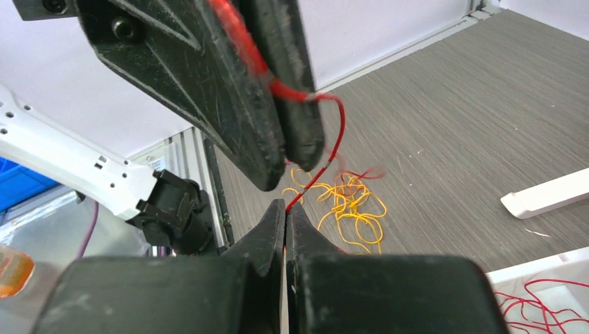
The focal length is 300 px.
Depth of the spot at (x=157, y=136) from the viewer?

about 700 mm

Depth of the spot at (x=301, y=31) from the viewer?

about 70 mm

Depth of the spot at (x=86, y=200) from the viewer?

about 673 mm

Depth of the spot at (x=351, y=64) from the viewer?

about 724 mm

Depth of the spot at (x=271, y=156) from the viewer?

about 67 mm

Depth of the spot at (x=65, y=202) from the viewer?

about 686 mm

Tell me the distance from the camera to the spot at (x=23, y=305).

about 541 mm

